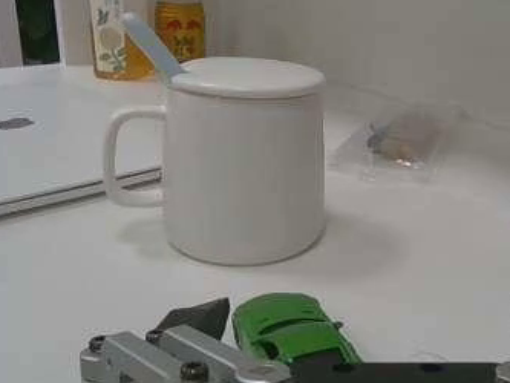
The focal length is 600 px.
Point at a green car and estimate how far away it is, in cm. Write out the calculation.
Position in the image: (293, 330)
Edge pixels: (233, 331), (340, 326)
Apparent size = √((340 − 233)² + (331 − 326)²) = 107 px
Real size ≈ 4.3 cm
Distance from the camera = focal length × real size / apparent size = 600 × 4.3 / 107 = 24.1 cm
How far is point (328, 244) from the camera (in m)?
0.348
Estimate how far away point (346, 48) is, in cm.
74.3
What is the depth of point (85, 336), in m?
0.255
